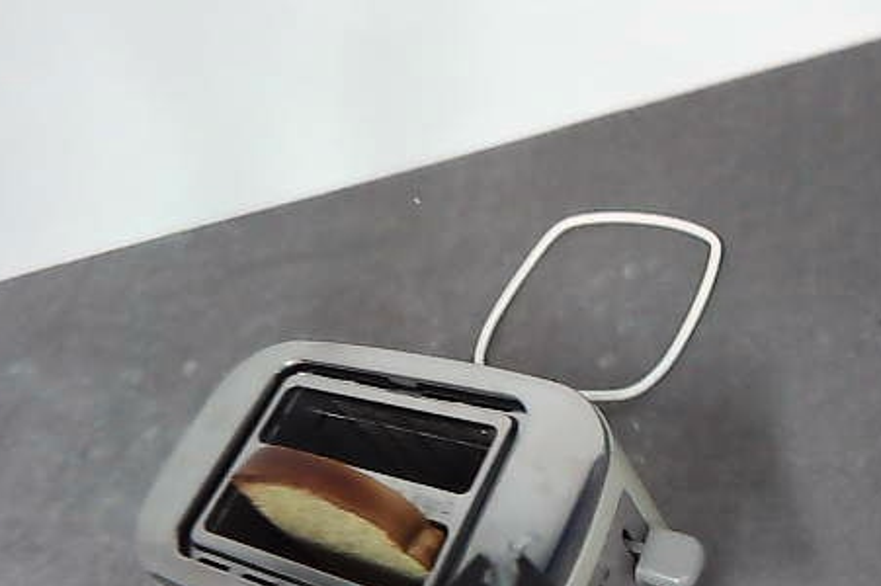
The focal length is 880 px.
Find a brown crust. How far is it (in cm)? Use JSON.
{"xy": [333, 481], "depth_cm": 37.5}
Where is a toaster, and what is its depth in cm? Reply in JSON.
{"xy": [506, 458], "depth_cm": 40.0}
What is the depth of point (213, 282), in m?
0.89
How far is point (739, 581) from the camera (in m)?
0.52
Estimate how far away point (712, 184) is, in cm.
69.7
